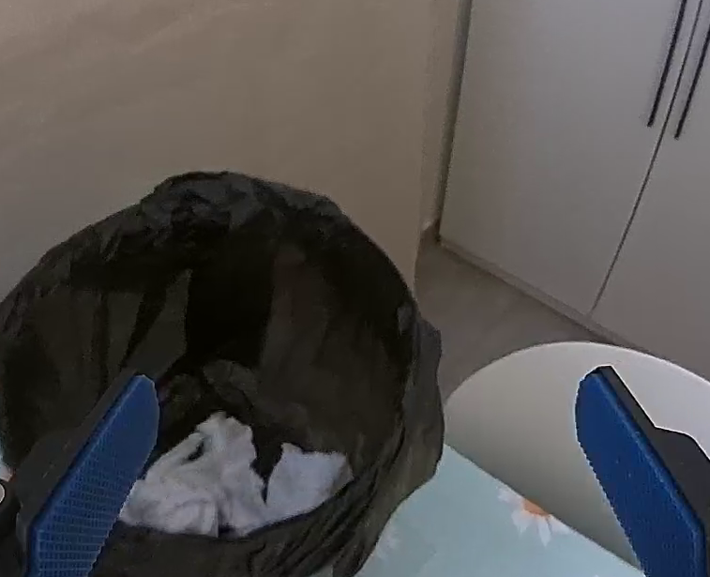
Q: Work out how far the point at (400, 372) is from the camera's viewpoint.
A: Approximately 33.2 cm.
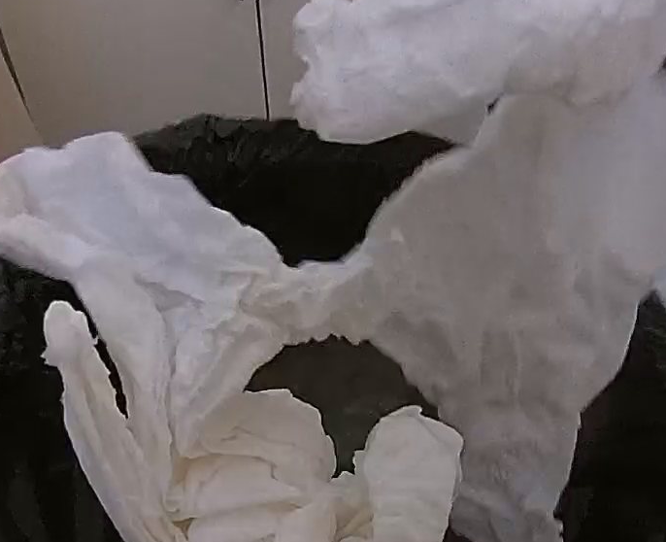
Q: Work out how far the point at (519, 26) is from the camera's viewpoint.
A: Approximately 7.1 cm.
